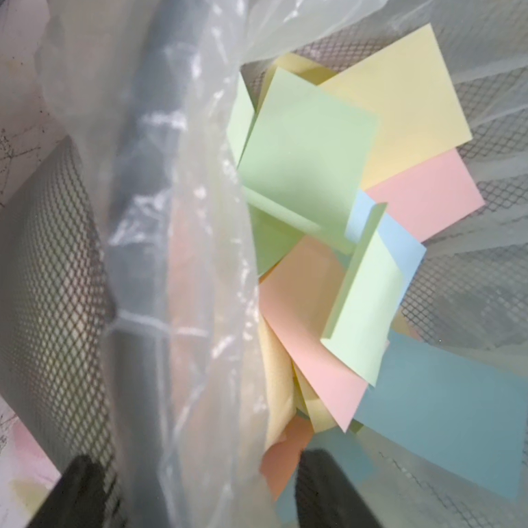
What's the minimum gripper opening that fits around the sticky note at column 448, row 406? In centimetres, please.
4.3 centimetres
What is the real-world size of the sticky note at column 448, row 406 at its longest? In centimetres, please.
6.5 centimetres
